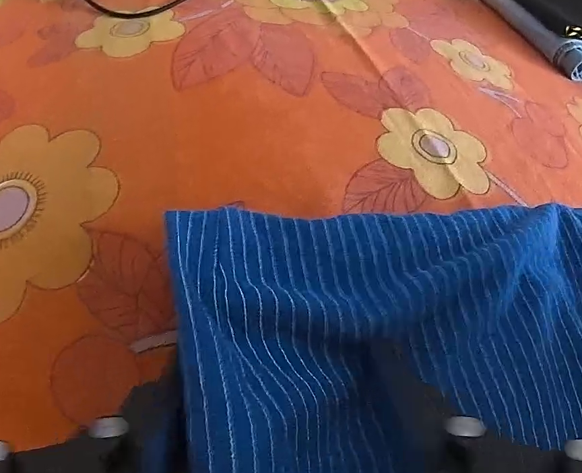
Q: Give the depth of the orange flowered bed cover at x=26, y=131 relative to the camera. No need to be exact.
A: 7 in, roughly.
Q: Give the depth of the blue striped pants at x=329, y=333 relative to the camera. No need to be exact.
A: 5 in, roughly.
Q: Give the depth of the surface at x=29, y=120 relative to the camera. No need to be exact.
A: 7 in, roughly.
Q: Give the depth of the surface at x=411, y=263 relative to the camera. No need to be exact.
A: 5 in, roughly.
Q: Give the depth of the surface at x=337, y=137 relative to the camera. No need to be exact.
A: 8 in, roughly.
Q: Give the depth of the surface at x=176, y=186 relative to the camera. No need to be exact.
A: 6 in, roughly.
